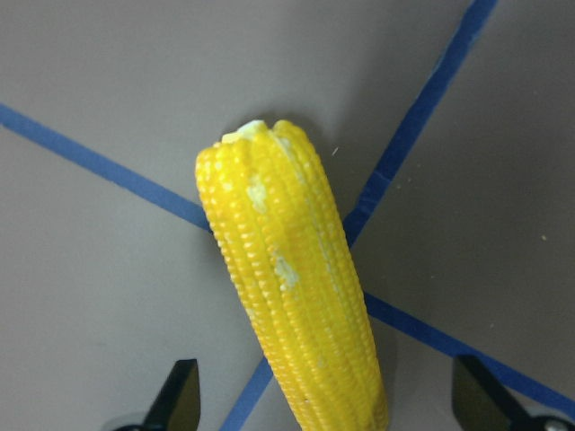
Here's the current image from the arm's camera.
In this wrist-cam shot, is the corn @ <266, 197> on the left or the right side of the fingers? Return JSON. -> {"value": "left"}
